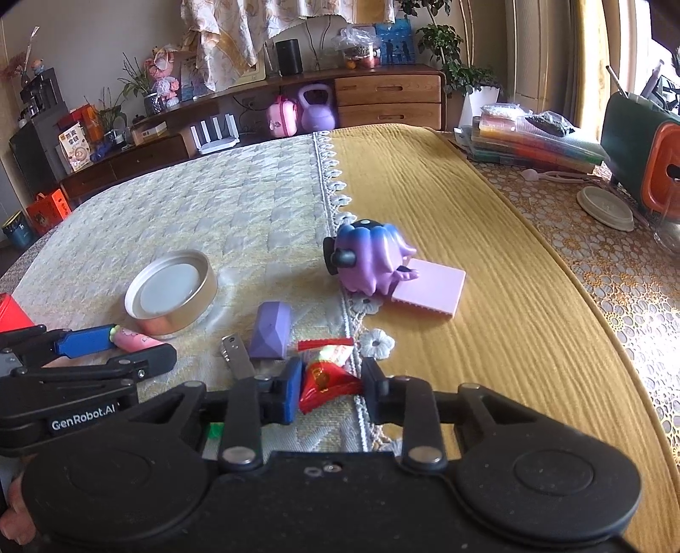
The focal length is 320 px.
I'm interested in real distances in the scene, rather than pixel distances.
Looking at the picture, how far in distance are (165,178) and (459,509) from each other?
21.82 inches

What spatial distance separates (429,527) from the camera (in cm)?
3.8

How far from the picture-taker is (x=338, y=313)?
0.671 ft

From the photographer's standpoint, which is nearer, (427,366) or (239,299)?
(427,366)

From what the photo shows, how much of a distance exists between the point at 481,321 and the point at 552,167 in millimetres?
299

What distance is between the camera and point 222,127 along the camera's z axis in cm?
154.1

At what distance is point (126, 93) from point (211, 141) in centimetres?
79.0

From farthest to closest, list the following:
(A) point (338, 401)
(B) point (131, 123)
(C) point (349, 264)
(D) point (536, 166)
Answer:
1. (B) point (131, 123)
2. (D) point (536, 166)
3. (C) point (349, 264)
4. (A) point (338, 401)

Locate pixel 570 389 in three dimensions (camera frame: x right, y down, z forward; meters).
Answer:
(0.138, 0.057, 0.139)

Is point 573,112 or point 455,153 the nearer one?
point 455,153

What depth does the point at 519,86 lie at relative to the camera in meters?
1.11

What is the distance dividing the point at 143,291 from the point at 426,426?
0.754 ft

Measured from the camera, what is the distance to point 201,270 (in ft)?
0.73

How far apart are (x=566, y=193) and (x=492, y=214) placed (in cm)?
14.0

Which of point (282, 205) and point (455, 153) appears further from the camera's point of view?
point (455, 153)

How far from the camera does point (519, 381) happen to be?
0.496ft

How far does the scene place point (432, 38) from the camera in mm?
1138

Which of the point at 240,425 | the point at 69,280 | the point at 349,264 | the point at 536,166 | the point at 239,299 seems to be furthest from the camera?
the point at 536,166

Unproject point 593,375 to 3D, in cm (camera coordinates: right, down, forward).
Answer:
(16.0, 5.3, 14.1)

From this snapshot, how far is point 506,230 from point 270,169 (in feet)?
0.97

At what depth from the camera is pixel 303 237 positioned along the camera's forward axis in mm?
270

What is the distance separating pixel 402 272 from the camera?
0.19 meters

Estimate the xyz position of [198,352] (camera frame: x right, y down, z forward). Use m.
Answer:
(-0.090, 0.041, 0.194)
